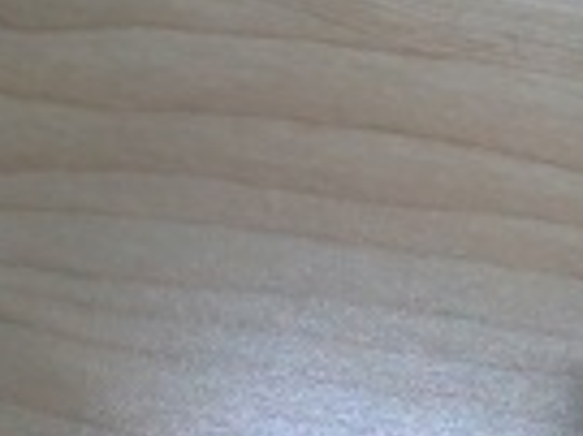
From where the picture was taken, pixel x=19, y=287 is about 10.7 cm away.
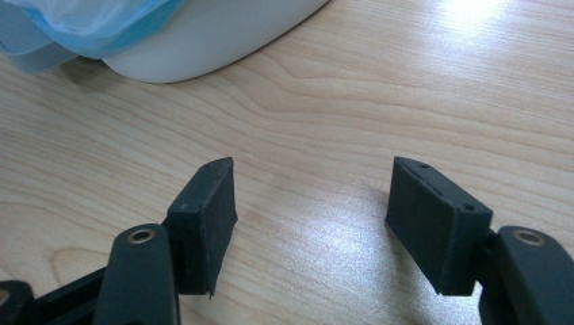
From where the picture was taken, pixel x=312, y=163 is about 12.3 cm away.
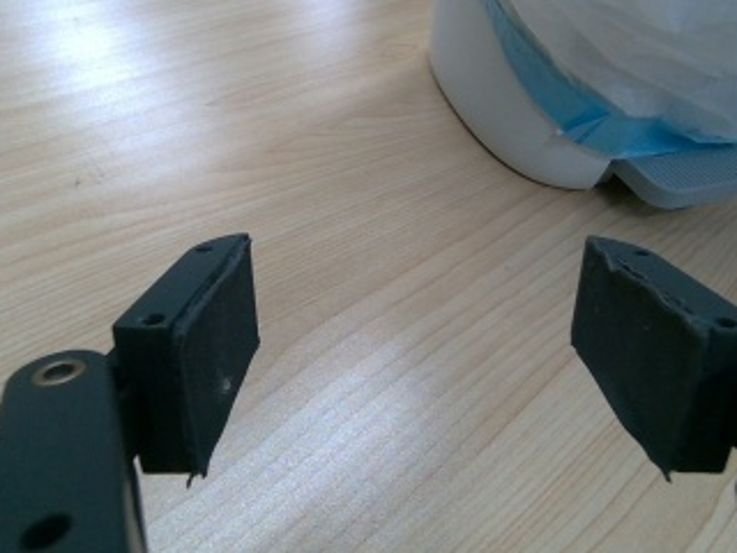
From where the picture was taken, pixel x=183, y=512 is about 15.6 cm away.
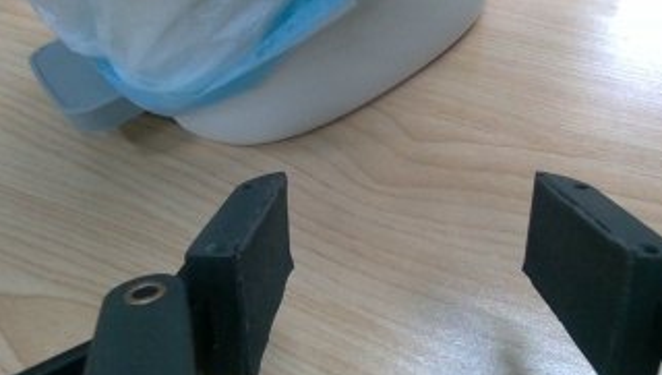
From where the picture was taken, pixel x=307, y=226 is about 15.9 cm away.
